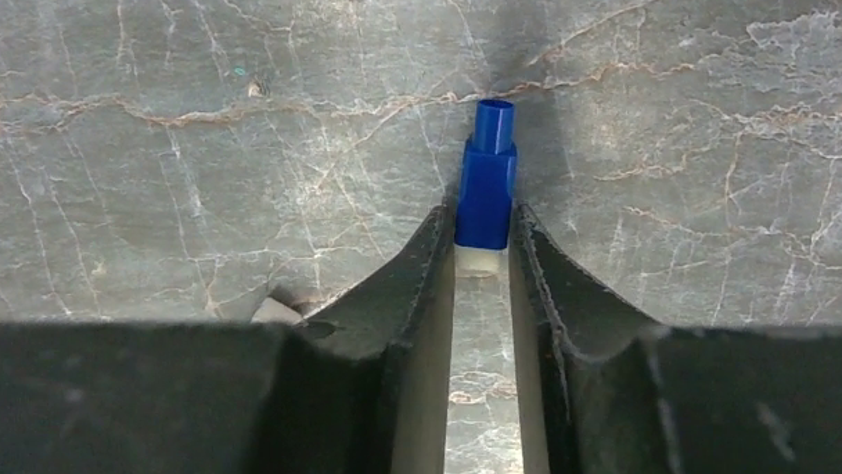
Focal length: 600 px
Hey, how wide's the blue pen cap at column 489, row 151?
0.5 inches
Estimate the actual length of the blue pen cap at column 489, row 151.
1.4 inches
